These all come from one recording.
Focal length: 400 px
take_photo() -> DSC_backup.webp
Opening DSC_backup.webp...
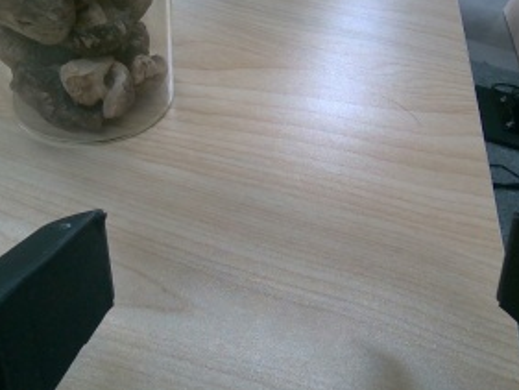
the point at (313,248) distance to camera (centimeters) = 13.4
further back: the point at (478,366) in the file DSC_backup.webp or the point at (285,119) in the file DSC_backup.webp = point at (285,119) in the file DSC_backup.webp
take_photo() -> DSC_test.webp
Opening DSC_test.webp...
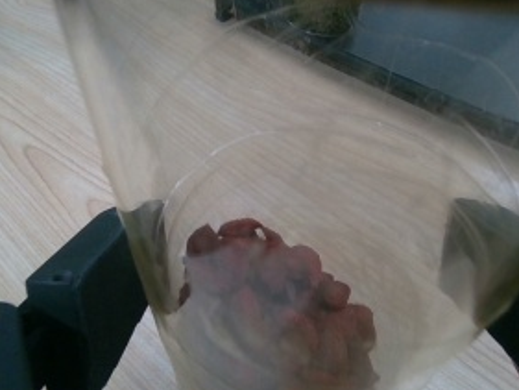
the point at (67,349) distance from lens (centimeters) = 6.6
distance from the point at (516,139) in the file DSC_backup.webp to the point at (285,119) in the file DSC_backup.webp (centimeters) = 138.4
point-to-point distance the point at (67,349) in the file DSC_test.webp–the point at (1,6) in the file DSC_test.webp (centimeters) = 37.7
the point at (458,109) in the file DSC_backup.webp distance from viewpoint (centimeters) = 19.5
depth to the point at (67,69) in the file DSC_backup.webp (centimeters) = 12.7
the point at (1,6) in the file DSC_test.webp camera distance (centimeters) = 33.9
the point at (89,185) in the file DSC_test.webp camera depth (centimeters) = 20.2
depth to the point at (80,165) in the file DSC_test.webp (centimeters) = 21.2
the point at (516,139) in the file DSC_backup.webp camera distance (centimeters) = 127.6
